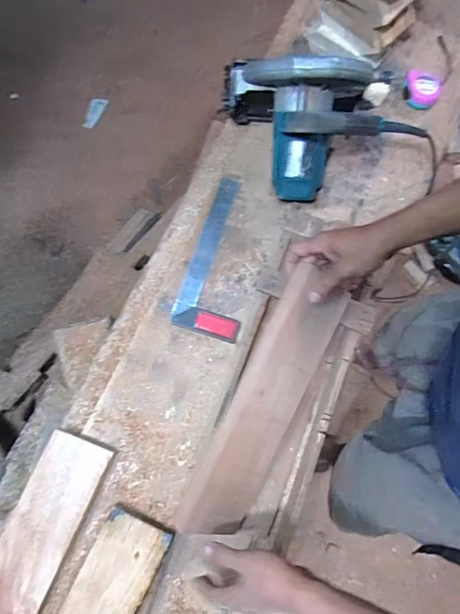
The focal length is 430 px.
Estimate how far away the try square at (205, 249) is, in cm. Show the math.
Edges: (237, 179), (188, 329)
Real span ~ 29.0 cm
Span in pixels = sqrt((237 - 188)**2 + (329 - 179)**2) = 158 px
Depth = focal length * real span / span in pixels = 430 * 29.0 / 158 = 78.9 cm
